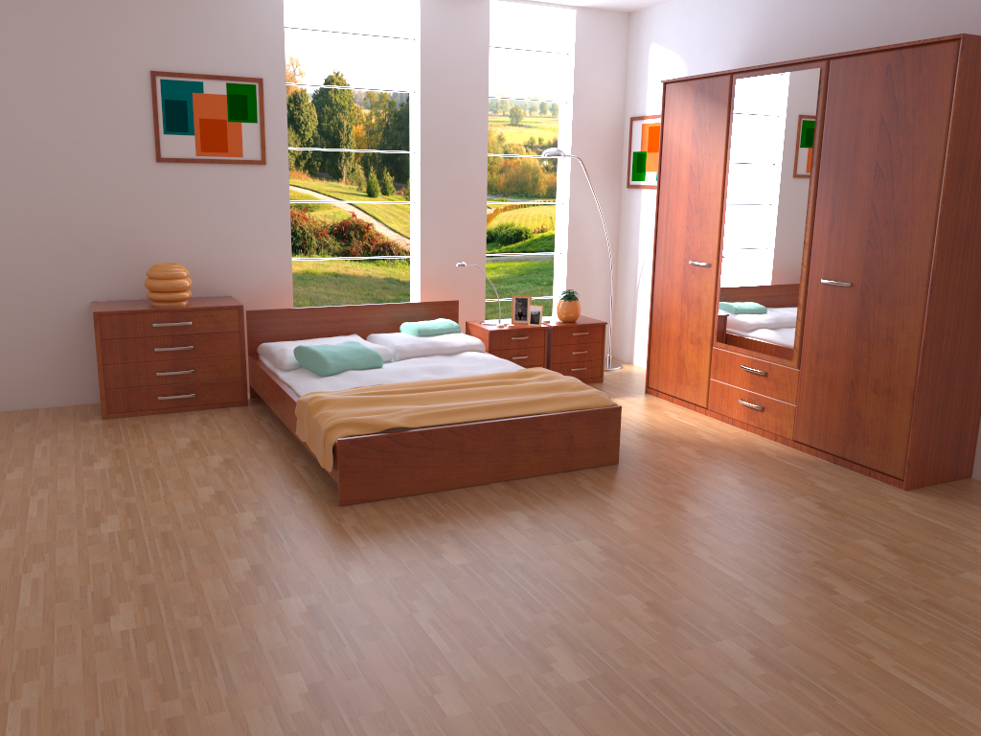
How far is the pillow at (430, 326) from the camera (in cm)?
552.7
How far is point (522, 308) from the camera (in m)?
5.70
